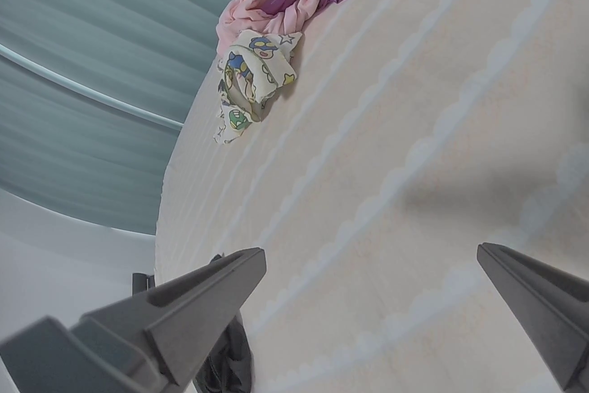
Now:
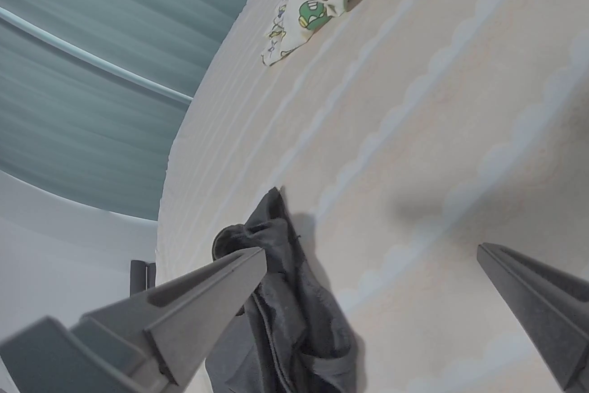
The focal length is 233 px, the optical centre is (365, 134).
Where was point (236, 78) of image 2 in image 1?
[206, 136]
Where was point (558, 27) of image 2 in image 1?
[338, 209]
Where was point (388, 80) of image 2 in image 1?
[265, 206]
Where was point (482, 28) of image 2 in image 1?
[305, 189]
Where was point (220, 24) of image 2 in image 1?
[203, 56]
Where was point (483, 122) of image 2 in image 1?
[293, 260]
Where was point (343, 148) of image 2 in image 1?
[246, 243]
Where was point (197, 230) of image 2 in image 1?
[182, 262]
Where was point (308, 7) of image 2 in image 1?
[234, 115]
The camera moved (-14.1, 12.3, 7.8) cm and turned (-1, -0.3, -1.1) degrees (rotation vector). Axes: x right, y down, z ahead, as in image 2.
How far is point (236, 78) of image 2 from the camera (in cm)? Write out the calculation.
Match in image 1: (206, 136)
Lens distortion: too large to triangulate
Depth by eye ~ 52.3 cm
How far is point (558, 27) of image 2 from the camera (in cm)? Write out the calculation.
Match in image 1: (338, 209)
Lens distortion: too large to triangulate
Depth by eye ~ 11.0 cm
